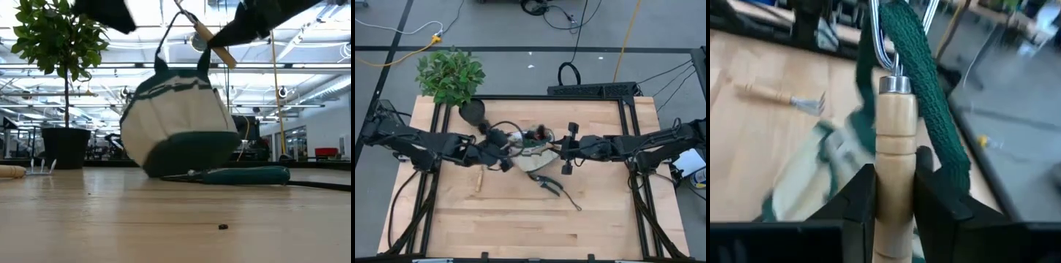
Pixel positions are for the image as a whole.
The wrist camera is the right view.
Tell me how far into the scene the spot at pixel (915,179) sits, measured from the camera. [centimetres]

9.5 cm

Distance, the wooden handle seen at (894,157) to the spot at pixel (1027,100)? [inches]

140.3 in

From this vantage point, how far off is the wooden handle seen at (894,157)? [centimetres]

9.4 cm

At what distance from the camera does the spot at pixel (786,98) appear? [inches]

16.0 in

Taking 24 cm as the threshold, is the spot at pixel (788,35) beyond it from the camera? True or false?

True

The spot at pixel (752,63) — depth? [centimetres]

44.4 cm

